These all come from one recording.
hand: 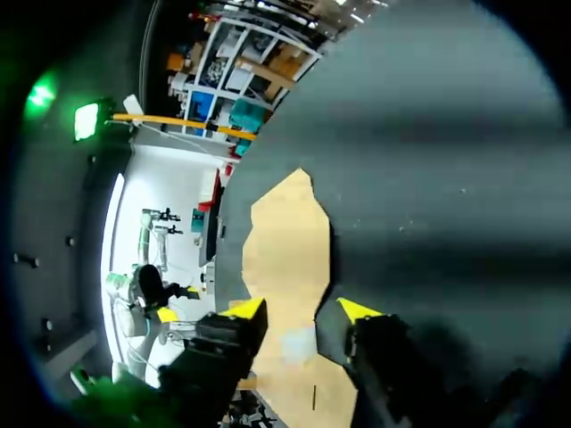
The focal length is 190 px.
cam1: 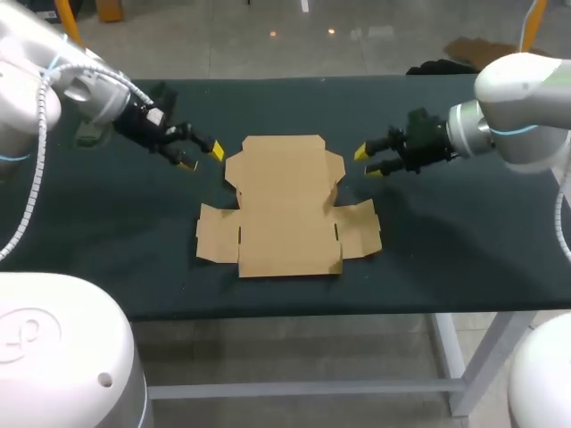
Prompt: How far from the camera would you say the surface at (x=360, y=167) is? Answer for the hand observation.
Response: 0.16m

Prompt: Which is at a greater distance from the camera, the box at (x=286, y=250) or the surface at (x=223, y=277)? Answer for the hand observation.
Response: The surface at (x=223, y=277)

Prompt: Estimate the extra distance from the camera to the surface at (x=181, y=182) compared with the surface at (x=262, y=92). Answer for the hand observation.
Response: 0.60m

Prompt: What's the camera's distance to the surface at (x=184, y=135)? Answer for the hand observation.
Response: 2.75m

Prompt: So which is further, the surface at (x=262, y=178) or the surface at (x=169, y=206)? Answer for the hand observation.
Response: The surface at (x=169, y=206)

